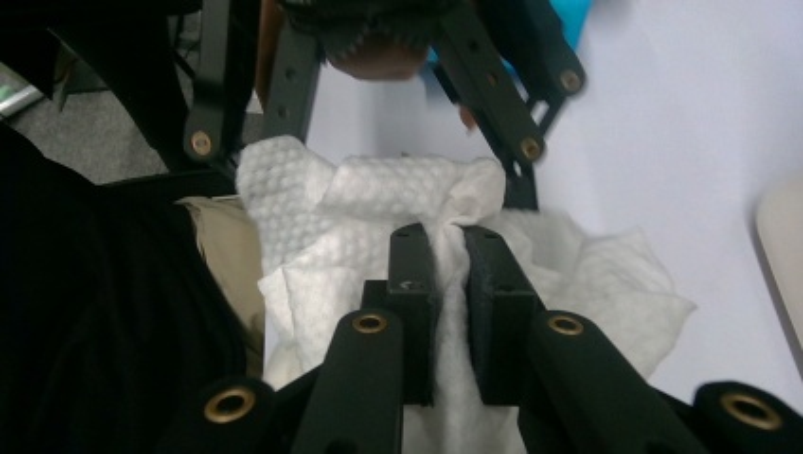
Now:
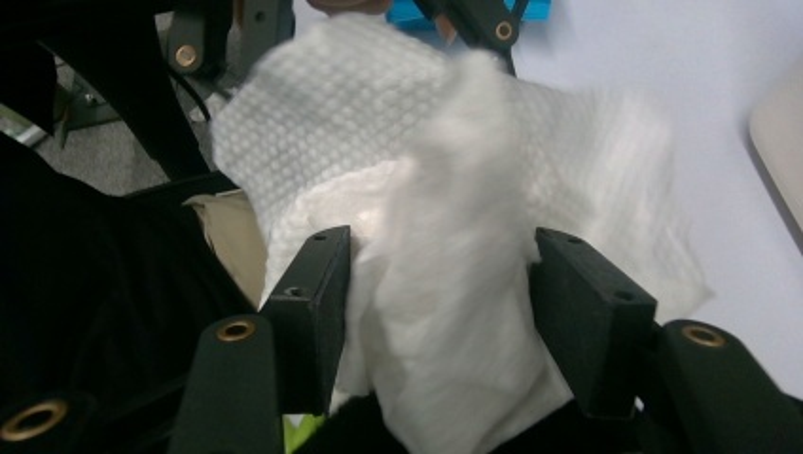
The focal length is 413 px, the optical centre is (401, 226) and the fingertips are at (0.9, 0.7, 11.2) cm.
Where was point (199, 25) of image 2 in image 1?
[219, 114]
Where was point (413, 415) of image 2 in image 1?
out of view
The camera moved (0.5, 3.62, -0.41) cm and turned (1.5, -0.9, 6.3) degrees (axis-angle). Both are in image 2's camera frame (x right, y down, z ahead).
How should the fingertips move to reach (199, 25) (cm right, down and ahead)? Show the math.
In image 1: (219, 114)
Lens distortion: small
Corrected for the turn = (219, 114) rotated by (-1.5, 0.9, -6.3) degrees = (217, 146)
Parallax in y = 146 - 25 = 121 px
Pixels from centre = 146 - 226 = -80 px
Depth = (focal length * move down - pixels from centre * move ahead) / parallax = (413 * 3.62 - (-80) * (-0.41)) / 121 = (1495.06 - 32.8) / 121 = 1462.26 / 121 = 12.1 cm
Right of the camera = (x - centre x) * depth / focal length = (199 - 401) * 12.1 / 413 = -5.9 cm
Down from the camera = (y - centre y) * depth / focal length = (25 - 226) * 12.1 / 413 = -5.9 cm
Offset = (right, down, depth) - fingertips = (-5.9, -5.9, 12.1) - (0.9, 0.7, 11.2) = (-6.8, -6.6, 0.9) cm
Would closing now pinch that exact spot? no
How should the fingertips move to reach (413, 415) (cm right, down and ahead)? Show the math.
In image 1: out of view, so can't triangulate
Estimated depth: about 8.6 cm
Right of the camera = (x - centre x) * depth / focal length = (413 - 401) * 8.6 / 413 = 0.2 cm
Down from the camera = (y - centre y) * depth / focal length = (415 - 226) * 8.6 / 413 = 3.9 cm
Offset = (right, down, depth) - fingertips = (0.2, 3.9, 8.6) - (0.9, 0.7, 11.2) = (-0.7, 3.2, -2.6) cm
Would closing now pinch that exact spot? no
